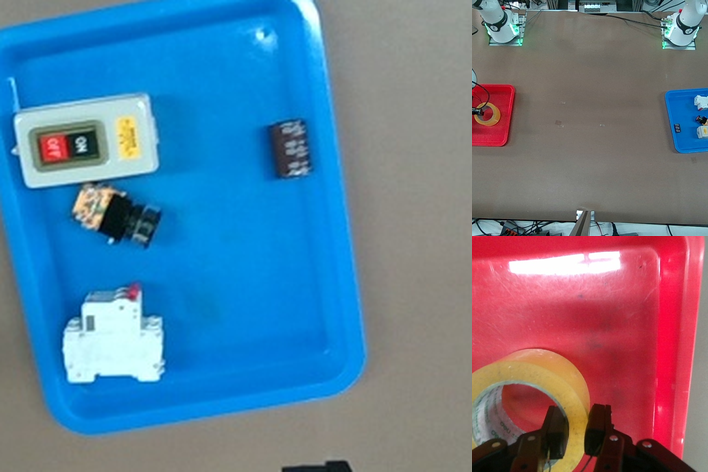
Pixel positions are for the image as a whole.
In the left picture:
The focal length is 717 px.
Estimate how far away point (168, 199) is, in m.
0.579
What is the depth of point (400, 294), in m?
0.591
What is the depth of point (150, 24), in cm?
53.6
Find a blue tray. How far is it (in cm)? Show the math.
Pixel: (216, 301)
Endpoints: (136, 2), (216, 414)
Apparent span = sqrt((216 - 136)**2 + (414 - 2)**2) = 420 px
Actual span ~ 33.1 cm
Distance = focal length * actual span / apparent span = 717 * 33.1 / 420 = 56.5 cm
